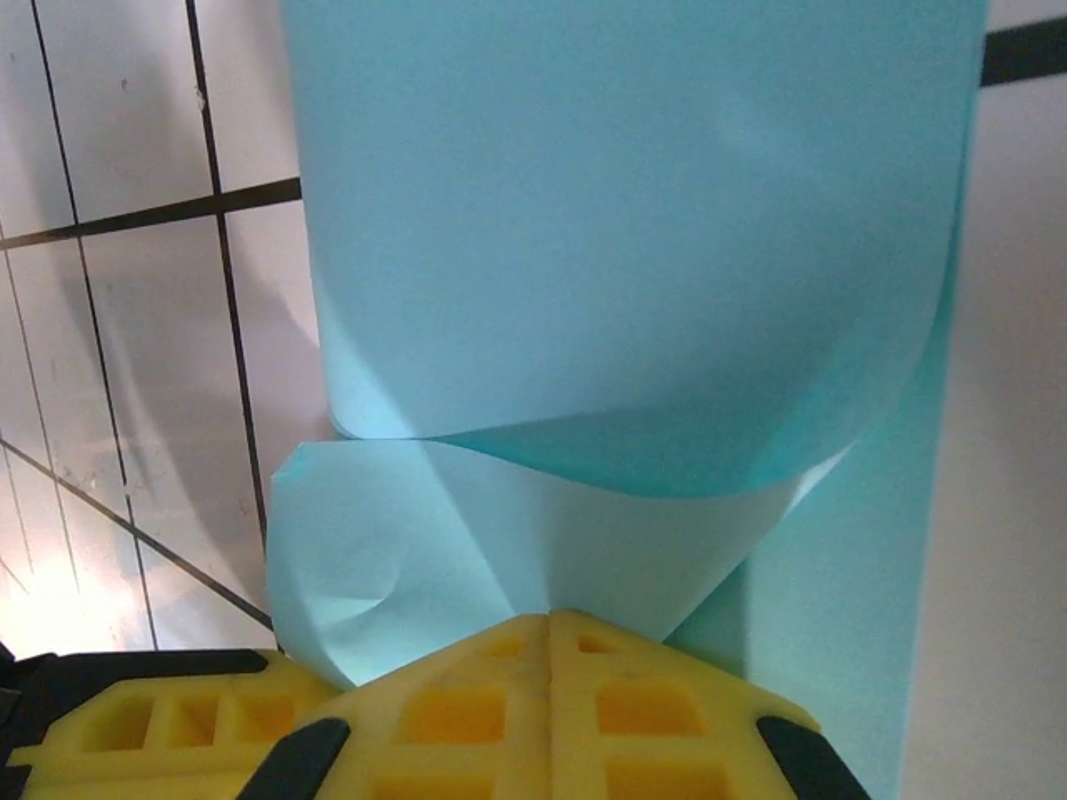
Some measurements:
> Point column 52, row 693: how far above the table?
Roughly 1.9 in
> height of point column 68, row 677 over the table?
Roughly 1.7 in
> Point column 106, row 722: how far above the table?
Roughly 1.7 in
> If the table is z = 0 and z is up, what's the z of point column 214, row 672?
Roughly 0.9 in
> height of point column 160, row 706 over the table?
Roughly 1.4 in
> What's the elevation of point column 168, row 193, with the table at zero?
Roughly 0.0 in
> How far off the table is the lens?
Roughly 2.6 in
